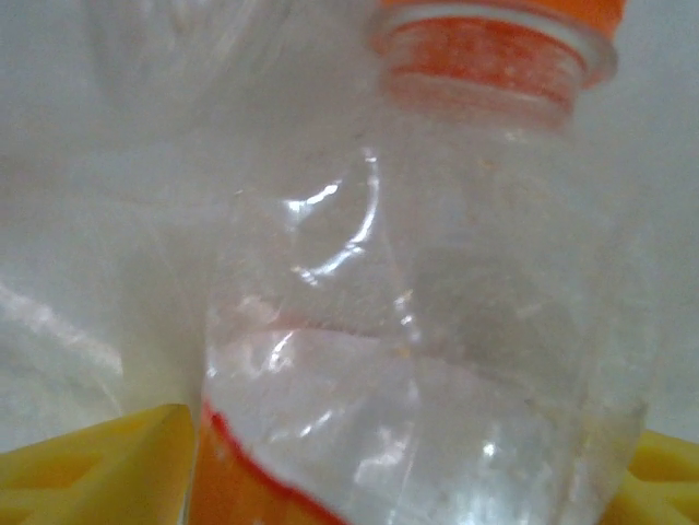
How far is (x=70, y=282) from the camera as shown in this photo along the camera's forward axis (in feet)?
0.275

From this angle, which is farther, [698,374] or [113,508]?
[698,374]

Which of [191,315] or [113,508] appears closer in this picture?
[113,508]

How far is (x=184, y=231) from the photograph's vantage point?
0.081 metres

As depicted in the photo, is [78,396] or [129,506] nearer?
[129,506]

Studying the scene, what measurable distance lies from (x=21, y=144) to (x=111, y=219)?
1.9 cm

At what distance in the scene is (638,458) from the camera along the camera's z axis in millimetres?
70

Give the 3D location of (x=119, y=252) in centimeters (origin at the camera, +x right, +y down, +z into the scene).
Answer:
(-4.3, -0.2, 8.2)

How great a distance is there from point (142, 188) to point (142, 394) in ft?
0.149

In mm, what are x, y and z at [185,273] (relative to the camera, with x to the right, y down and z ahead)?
(-31, 2, 84)

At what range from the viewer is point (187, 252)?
0.272ft

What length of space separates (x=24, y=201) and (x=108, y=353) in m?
0.034

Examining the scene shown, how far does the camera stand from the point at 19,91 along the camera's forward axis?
74 millimetres

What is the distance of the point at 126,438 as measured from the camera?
7.4 centimetres

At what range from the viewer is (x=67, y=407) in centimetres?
9.3

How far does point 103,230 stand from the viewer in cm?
8.0
